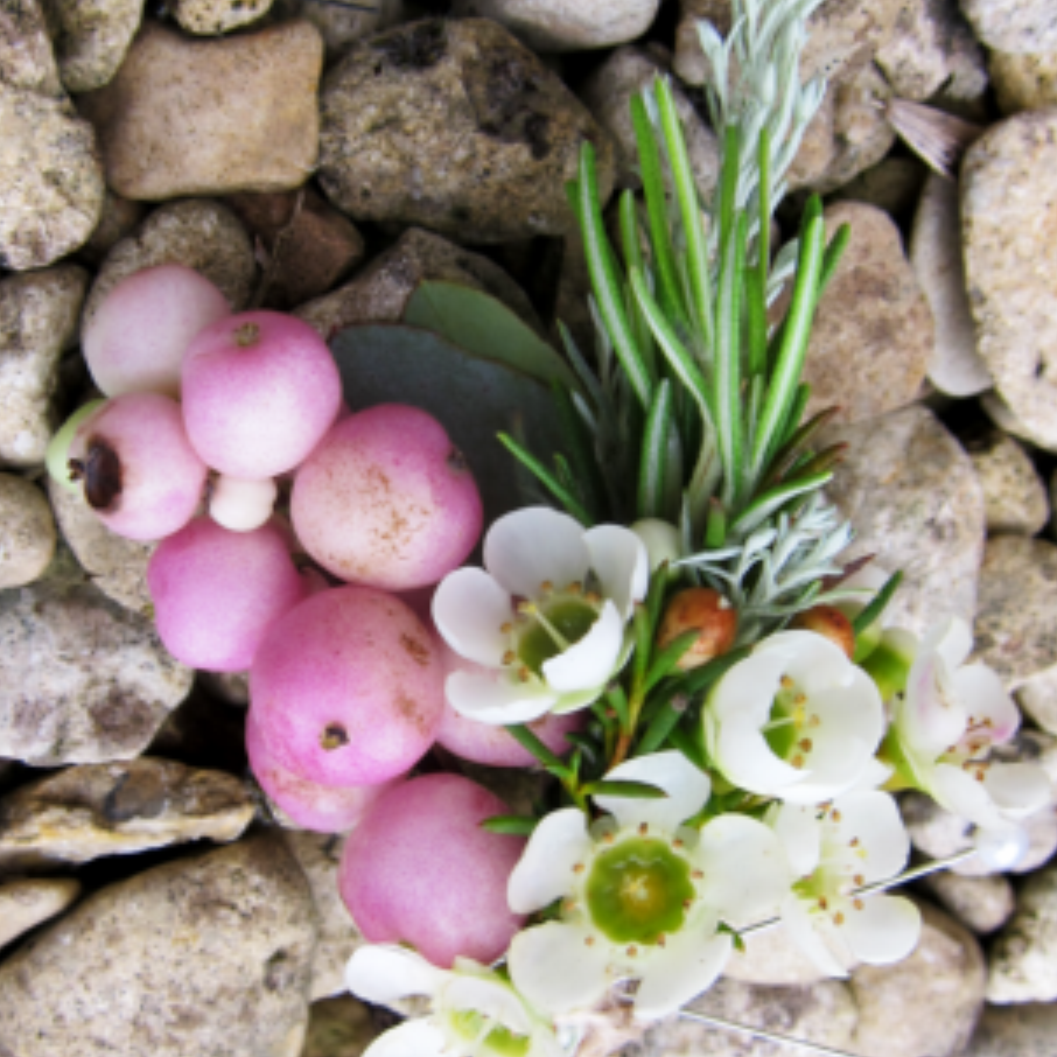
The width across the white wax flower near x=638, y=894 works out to 1.8 cm.
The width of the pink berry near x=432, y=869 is 1.3 cm.
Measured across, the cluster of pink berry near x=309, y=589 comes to 2.3 cm.
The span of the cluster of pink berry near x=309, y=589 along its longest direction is 5.2 cm.
